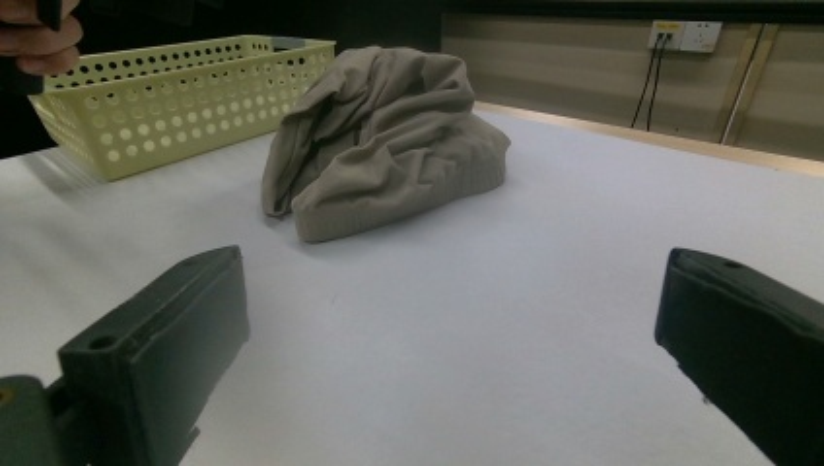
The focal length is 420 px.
Which way must the cloth near (385, 148) move to reach the basket near (150, 105), left or right?
Options: right | left
Answer:
left
Quick check: is the cloth near (385, 148) narrow enough for fingers that open to 7 cm?
Options: Yes | No
Answer:
No
